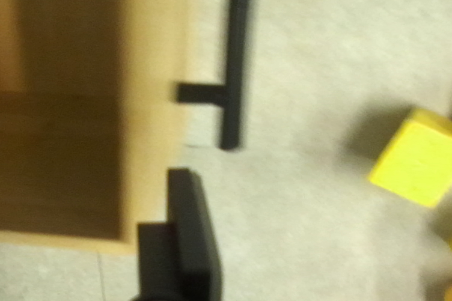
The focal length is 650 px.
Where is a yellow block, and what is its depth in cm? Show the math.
Pixel: (429, 153)
Edges: (400, 195), (451, 121)
Size in the image = √((451 - 400)² + (195 - 121)²) = 90 px
True size ≈ 4.6 cm
Depth = focal length · true size / size in the image = 650 · 4.6 / 90 = 33.2 cm
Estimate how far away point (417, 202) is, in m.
0.38
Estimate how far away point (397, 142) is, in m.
0.33
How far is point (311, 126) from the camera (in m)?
0.37
